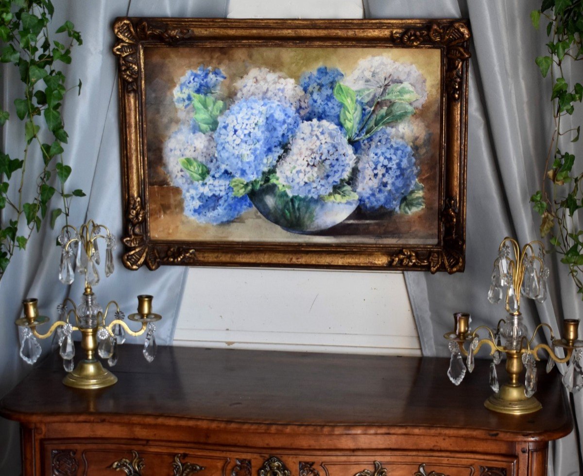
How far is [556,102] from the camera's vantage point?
2.26m

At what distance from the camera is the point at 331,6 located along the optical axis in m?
2.39

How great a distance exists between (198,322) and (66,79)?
975mm

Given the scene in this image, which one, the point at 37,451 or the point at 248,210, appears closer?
the point at 37,451

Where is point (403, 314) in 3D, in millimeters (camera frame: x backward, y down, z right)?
(-2488, 272, 401)

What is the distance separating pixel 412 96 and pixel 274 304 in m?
0.88

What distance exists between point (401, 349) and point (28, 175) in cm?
145

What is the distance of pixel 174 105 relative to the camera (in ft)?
8.00

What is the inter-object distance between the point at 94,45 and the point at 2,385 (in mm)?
1228

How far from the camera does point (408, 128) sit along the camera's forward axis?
2.37 meters

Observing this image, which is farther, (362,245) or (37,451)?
(362,245)

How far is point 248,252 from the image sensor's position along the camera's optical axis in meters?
2.47

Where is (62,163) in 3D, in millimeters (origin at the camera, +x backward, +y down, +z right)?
(-2326, -249, -763)

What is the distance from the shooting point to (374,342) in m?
2.51

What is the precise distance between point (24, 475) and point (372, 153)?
1.48m

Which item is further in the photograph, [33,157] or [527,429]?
[33,157]

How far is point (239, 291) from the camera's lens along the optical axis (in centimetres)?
254

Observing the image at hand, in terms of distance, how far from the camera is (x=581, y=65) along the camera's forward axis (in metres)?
2.20

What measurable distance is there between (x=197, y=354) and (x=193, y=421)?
1.81 feet

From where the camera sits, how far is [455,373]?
2.03 metres

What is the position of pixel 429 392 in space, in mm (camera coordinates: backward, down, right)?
(-2094, 465, 413)
